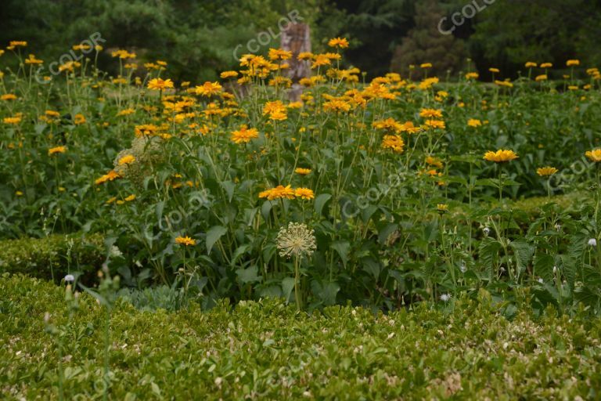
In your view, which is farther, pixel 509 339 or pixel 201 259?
pixel 201 259

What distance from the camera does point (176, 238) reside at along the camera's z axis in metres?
3.29

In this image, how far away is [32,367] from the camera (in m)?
2.07

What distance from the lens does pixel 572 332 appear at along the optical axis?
209 centimetres

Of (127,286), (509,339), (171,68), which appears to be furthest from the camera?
(171,68)

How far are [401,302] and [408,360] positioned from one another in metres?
1.72

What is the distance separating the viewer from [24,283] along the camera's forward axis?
3.10 meters

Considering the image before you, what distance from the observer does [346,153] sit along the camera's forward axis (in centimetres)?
357

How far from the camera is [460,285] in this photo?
296 cm

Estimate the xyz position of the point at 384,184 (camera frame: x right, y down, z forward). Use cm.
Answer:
(45, -9, 344)

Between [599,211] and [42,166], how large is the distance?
4.24 m

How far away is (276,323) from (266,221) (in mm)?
967

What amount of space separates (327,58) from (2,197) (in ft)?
9.69

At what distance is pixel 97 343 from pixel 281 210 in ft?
4.50

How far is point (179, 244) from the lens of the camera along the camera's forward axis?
339 centimetres

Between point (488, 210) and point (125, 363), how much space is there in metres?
1.53

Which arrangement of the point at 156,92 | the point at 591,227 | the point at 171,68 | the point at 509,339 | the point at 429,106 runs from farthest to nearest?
1. the point at 171,68
2. the point at 156,92
3. the point at 429,106
4. the point at 591,227
5. the point at 509,339

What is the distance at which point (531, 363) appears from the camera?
73.7 inches

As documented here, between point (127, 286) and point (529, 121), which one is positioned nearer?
point (127, 286)

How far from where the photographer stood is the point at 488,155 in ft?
8.55

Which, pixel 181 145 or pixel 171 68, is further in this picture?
pixel 171 68

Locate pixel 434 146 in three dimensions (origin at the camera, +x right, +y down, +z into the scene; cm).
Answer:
(76, -31, 368)

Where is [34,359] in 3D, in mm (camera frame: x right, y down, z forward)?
(-899, 536, 2189)
